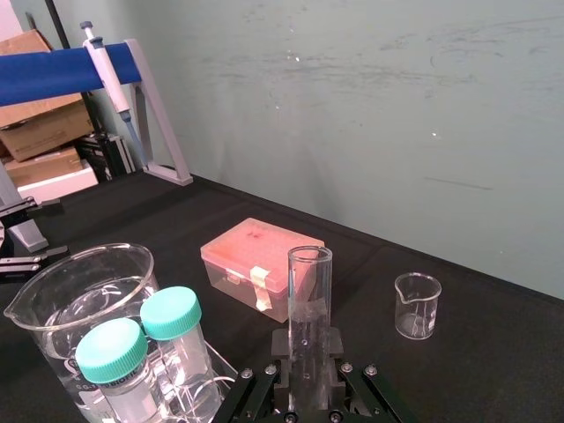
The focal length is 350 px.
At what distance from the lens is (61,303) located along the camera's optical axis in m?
0.27

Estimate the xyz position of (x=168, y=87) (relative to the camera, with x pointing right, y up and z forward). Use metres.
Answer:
(-0.408, 0.452, 1.206)

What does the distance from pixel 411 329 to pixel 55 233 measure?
0.58m

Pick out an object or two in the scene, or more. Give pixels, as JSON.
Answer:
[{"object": "test tube", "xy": [308, 282]}]

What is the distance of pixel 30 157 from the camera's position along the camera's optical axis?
158.3 centimetres

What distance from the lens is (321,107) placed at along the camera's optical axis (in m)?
0.79

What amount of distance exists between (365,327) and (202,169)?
3.505 feet

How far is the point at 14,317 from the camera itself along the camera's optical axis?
0.714ft

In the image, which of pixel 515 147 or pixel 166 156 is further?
pixel 166 156

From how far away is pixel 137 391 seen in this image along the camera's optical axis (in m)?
0.19

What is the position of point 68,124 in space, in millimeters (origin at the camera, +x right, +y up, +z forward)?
(-1035, 440, 1639)

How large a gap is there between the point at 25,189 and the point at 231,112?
111.0cm

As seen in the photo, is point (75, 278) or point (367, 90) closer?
point (75, 278)

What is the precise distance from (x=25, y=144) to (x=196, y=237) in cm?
151.3

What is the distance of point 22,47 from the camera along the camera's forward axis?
1.44 metres

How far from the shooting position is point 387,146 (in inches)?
28.28

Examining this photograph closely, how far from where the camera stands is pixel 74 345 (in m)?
0.22

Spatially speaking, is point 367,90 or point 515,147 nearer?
point 515,147
